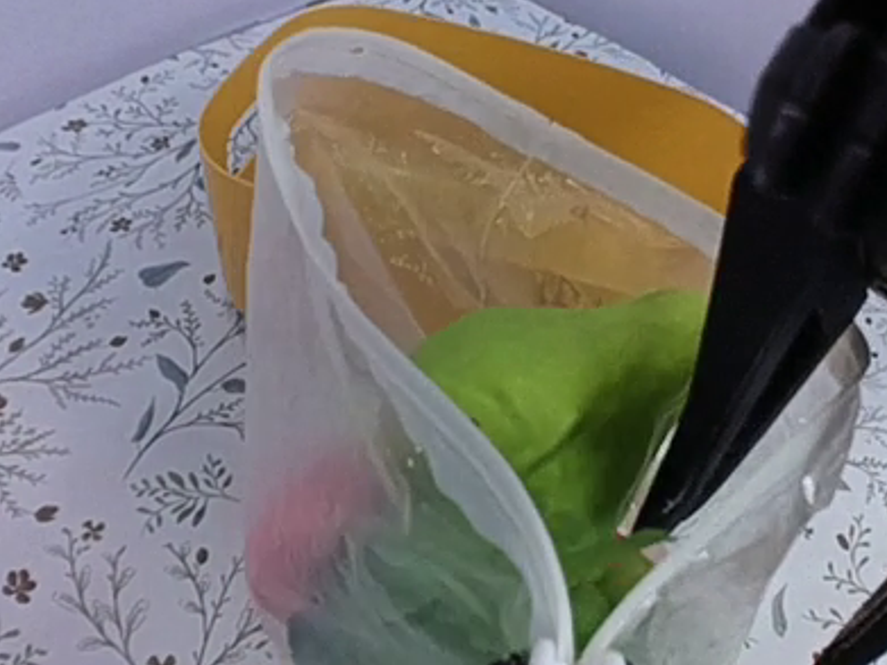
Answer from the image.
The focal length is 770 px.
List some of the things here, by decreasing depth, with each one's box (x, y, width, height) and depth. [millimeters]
- yellow container: [200, 7, 542, 304]; 500 mm
- green cloth: [415, 291, 293, 356]; 160 mm

